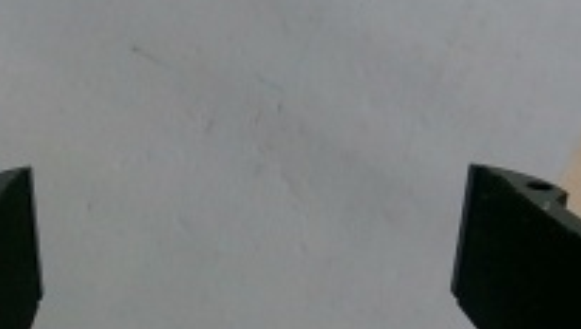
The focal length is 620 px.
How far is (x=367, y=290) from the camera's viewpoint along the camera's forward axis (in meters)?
0.266

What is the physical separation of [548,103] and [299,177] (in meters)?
0.109

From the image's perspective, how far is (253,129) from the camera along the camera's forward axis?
10.19 inches

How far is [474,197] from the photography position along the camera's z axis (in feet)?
0.361

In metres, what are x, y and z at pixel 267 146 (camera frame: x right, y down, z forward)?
(-0.010, -0.008, 0.260)

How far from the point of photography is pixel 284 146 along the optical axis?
26.1 cm

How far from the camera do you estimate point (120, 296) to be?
250 mm

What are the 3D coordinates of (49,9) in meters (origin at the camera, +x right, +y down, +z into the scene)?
(-0.100, -0.065, 0.245)

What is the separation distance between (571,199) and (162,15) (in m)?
0.189

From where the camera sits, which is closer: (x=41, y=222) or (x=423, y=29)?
(x=41, y=222)

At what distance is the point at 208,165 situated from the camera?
0.256 m

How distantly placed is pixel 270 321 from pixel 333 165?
70 millimetres

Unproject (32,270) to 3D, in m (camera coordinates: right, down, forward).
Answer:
(-0.044, 0.018, 0.099)

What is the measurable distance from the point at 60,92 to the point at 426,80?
0.501 ft

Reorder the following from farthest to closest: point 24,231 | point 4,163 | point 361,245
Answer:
point 361,245, point 4,163, point 24,231

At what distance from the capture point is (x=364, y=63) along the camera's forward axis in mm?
266

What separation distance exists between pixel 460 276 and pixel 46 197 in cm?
18.2

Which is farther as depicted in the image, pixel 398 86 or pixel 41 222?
pixel 398 86

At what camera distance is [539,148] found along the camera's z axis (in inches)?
10.94

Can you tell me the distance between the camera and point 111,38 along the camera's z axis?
249mm

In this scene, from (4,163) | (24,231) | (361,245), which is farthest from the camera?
(361,245)

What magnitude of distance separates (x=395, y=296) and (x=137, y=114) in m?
0.132

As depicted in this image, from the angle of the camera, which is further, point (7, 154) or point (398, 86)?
point (398, 86)
